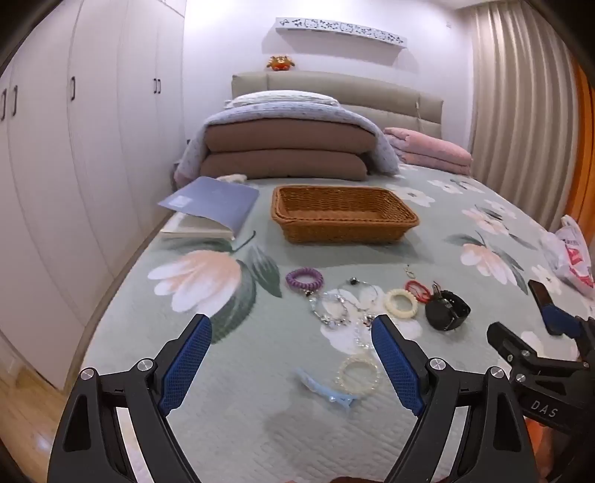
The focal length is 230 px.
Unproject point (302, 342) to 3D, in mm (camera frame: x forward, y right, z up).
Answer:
(265, 11, -107)

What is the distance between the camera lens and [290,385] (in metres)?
0.217

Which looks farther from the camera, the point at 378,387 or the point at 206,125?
the point at 206,125

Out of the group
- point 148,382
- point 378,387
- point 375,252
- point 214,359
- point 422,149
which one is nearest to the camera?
point 148,382

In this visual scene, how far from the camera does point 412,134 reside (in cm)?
121.7

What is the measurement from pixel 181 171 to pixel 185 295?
2.144ft

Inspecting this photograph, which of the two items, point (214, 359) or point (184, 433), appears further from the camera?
point (214, 359)

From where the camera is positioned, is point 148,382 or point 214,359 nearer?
point 148,382

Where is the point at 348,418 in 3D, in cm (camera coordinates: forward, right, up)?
(18.4, 5.6, -16.7)

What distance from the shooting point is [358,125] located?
75.7cm

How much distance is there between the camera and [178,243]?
1.455 feet

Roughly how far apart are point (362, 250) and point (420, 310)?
168 mm

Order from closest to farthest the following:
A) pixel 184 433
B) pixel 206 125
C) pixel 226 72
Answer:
pixel 184 433 → pixel 206 125 → pixel 226 72

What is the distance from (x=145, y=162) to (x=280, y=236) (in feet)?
4.609

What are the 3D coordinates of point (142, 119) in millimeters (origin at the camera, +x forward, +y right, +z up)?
(1107, -1020, 918)

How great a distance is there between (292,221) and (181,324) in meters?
0.240

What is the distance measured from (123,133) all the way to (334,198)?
132.5 cm

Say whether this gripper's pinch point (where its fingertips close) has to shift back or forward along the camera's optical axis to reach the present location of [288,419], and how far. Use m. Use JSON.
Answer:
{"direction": "forward", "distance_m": 0.054}

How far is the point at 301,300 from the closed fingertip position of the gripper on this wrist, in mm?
195

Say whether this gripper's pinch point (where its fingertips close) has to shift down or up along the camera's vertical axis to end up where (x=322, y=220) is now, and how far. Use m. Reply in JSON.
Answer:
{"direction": "up", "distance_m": 0.092}

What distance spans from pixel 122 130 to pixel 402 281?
60.95 inches

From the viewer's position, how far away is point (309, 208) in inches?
21.55

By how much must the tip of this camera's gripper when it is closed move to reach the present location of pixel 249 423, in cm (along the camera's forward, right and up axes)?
(4.8, -4.2, -13.2)

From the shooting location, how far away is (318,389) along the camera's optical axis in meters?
0.213

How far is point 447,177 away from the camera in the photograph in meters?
1.135

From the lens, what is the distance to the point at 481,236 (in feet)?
1.645

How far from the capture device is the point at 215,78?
1.539m
